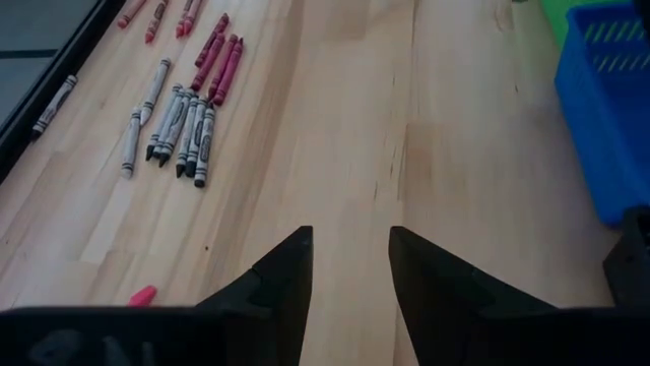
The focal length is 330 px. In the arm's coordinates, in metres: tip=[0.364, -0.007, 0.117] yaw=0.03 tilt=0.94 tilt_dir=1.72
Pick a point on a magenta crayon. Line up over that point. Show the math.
Magenta crayon: pixel (234, 40)
Where the gripper would land: (375, 317)
Gap right in the image ≈ -0.129 m
Gap up in the image ≈ 0.286 m
Image right, in the arm's axes = (cos(yaw), sin(yaw)) = (cos(0.03), sin(0.03)) = (1.000, 0.030)
Image up, in the arm's axes = (-sin(yaw), cos(yaw)) = (-0.030, 1.000)
Move = gap right × image right + gap up × image up = -0.129 × (1.000, 0.030) + 0.286 × (-0.030, 1.000) = (-0.138, 0.282) m
Goal = tip + move = (0.364, -0.007) + (-0.138, 0.282) = (0.226, 0.275) m
Length of the move = √((-0.138)² + 0.282²) = 0.314 m
Lined up before moving (within 0.02 m)? 0.314 ≥ 0.02, so no
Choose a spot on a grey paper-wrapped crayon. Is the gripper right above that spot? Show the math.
Grey paper-wrapped crayon: pixel (64, 92)
Where the gripper would land: (375, 317)
Gap right in the image ≈ -0.327 m
Gap up in the image ≈ 0.245 m
Image right, in the arm's axes = (cos(yaw), sin(yaw)) = (cos(0.03), sin(0.03)) = (1.000, 0.030)
Image up, in the arm's axes = (-sin(yaw), cos(yaw)) = (-0.030, 1.000)
Move = gap right × image right + gap up × image up = -0.327 × (1.000, 0.030) + 0.245 × (-0.030, 1.000) = (-0.334, 0.235) m
Goal = tip + move = (0.364, -0.007) + (-0.334, 0.235) = (0.030, 0.228) m
Length of the move = √((-0.334)² + 0.235²) = 0.408 m
Lined up (within 0.02 m)? 0.408 ≥ 0.02, so no
